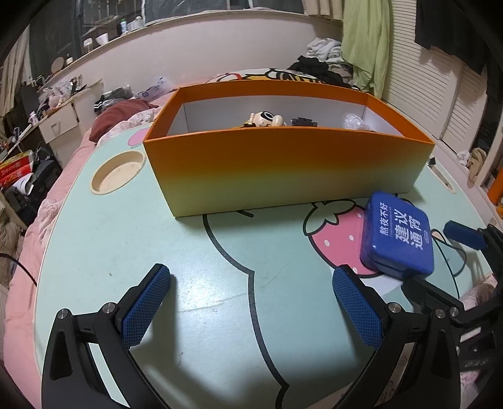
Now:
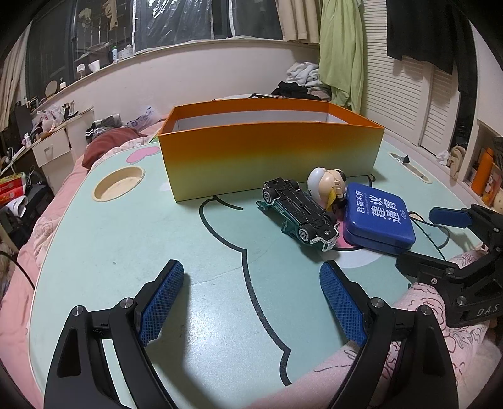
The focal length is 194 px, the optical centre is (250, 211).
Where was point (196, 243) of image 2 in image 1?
[198, 258]
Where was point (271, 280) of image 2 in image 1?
[278, 311]
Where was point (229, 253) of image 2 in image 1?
[234, 275]
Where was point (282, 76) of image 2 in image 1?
[302, 50]
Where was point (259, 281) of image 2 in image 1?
[265, 312]
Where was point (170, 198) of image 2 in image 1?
hidden
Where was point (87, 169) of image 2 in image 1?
[94, 143]
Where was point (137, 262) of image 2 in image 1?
[134, 276]
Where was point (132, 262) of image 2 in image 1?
[129, 275]
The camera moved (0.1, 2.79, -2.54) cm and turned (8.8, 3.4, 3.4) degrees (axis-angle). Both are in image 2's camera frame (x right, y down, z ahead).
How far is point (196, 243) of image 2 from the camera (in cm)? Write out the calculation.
In image 1: (198, 258)
Lens distortion: small
Without the rotation = (198, 258) rotated by (-8.8, -3.4, -3.4) degrees = (186, 296)
Disparity in y = 296 - 243 = 53 px
Pixels from centre = 296 - 211 = 85 px
Depth = (focal length * move down - pixels from centre * move ahead) / disparity = (194 * 2.79 - 85 * (-2.54)) / 53 = (541.26 - (-215.9)) / 53 = 757.16 / 53 = 14.3 cm
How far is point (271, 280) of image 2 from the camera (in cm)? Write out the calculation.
In image 1: (278, 311)
Lens distortion: too large to triangulate
Depth ≈ 11.6 cm
